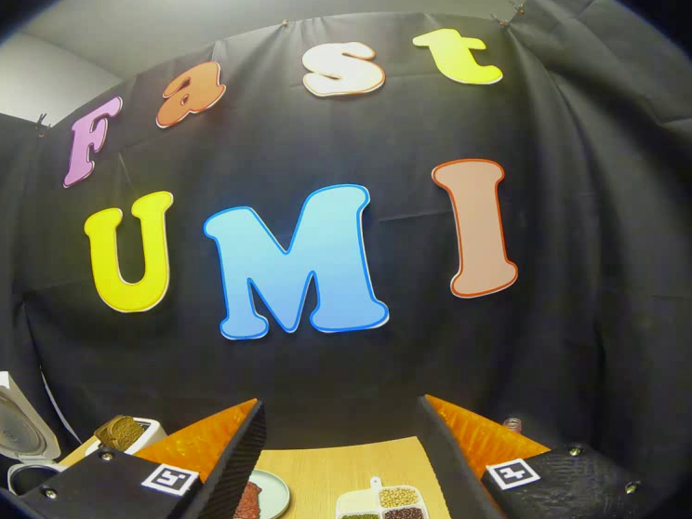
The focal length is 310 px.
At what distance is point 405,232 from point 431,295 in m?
0.14

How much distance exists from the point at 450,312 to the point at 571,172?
1.473 ft

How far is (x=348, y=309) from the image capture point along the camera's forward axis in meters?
0.53

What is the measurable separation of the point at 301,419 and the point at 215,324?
0.29 metres

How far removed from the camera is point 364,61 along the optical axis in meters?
0.57

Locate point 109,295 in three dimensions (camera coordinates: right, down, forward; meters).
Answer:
(-0.573, 0.087, 0.554)

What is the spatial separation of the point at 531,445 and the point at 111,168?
2.993 feet

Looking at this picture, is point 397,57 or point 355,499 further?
point 397,57

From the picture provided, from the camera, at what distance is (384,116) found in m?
0.55

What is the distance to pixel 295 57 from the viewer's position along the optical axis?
1.916 feet

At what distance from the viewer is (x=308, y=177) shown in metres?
0.55

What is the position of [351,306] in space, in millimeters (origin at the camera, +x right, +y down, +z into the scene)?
(10, 95, 532)

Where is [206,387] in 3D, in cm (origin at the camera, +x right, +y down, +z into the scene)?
(-30.6, 31.4, 54.8)

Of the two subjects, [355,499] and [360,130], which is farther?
[360,130]

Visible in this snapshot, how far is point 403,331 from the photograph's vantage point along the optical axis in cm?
53.1

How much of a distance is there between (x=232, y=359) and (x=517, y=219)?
0.66 m

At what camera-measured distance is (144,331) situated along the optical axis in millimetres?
552

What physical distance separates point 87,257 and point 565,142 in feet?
3.93

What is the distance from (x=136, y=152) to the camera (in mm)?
571

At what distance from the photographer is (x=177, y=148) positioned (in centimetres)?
57.3
